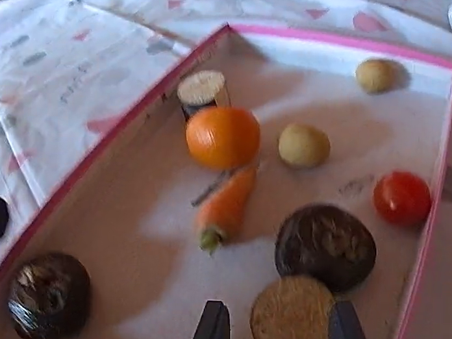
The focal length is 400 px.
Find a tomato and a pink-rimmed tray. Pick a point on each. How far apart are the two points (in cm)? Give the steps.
Tomato: at (402, 196), depth ≈ 18.5 cm
Pink-rimmed tray: at (439, 168), depth ≈ 19.1 cm
Difference across the image ≈ 2.7 cm
Depth difference = 19.1 - 18.5 = 0.6 cm
Straight-line distance = √(difference across the image² + depth difference²) = √(2.7² + 0.6²) = 2.8 cm
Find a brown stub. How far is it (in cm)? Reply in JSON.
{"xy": [291, 325], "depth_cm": 14.6}
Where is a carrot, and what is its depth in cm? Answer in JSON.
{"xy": [230, 203], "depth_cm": 19.8}
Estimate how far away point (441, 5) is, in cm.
36.9
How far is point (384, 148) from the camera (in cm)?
23.5
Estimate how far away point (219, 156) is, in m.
0.213
